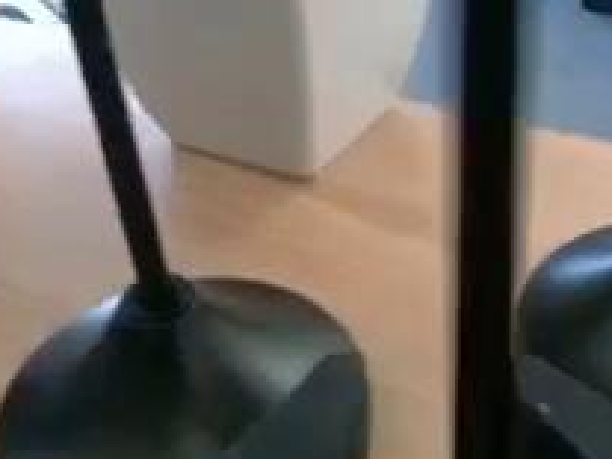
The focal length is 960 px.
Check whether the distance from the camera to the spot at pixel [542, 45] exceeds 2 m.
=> yes
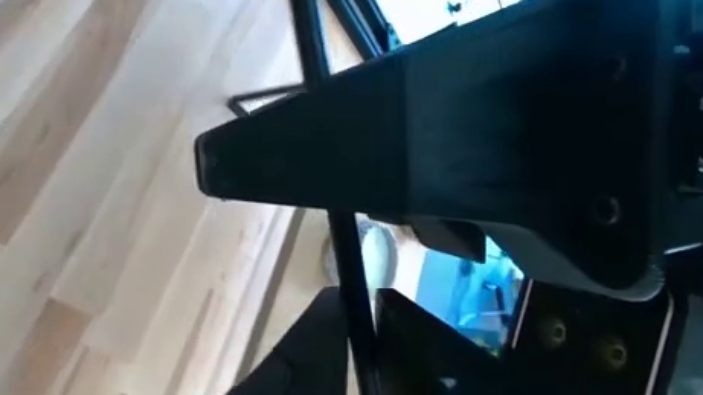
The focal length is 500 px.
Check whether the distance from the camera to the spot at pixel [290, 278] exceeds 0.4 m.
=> no
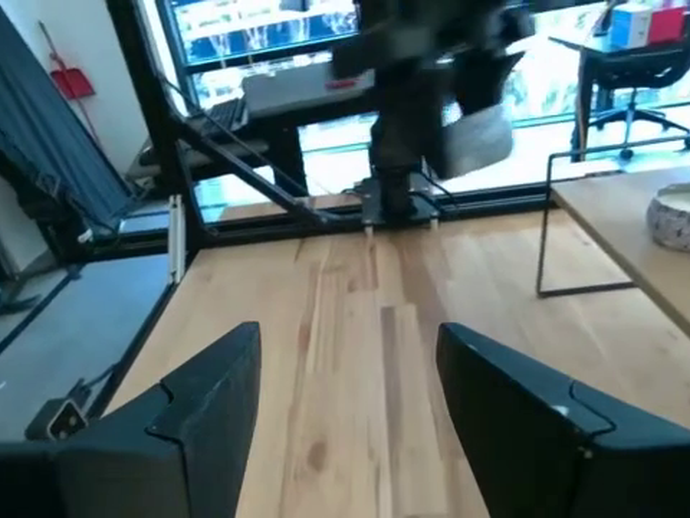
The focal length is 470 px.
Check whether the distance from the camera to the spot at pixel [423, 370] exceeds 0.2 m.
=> yes
